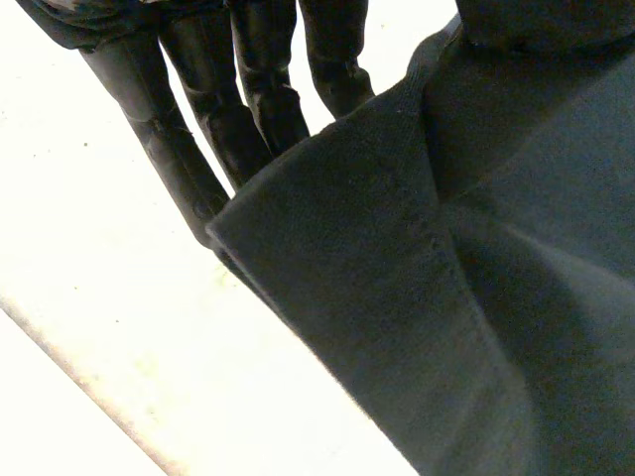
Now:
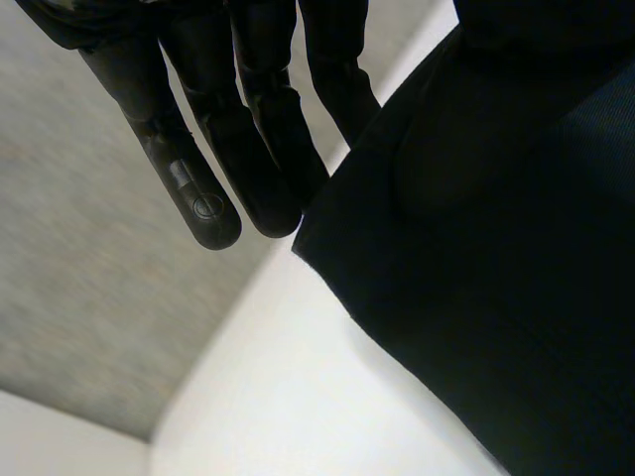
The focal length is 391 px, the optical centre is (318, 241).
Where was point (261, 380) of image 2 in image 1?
out of view
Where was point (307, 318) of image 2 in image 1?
out of view
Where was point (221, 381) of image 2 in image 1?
out of view
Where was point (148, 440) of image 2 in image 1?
out of view
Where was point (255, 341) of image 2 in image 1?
out of view
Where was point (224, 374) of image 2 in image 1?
out of view
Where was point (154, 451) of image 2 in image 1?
out of view
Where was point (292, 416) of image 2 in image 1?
out of view
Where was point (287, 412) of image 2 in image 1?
out of view
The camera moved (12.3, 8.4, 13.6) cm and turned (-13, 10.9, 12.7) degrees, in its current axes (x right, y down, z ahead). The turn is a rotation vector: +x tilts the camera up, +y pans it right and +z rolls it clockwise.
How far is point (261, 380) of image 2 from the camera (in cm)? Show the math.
Same point in image 1: out of view, so can't triangulate
Estimated depth ≈ 51.9 cm
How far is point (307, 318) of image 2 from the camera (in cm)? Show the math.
Same point in image 1: out of view, so can't triangulate
Estimated depth ≈ 52.2 cm
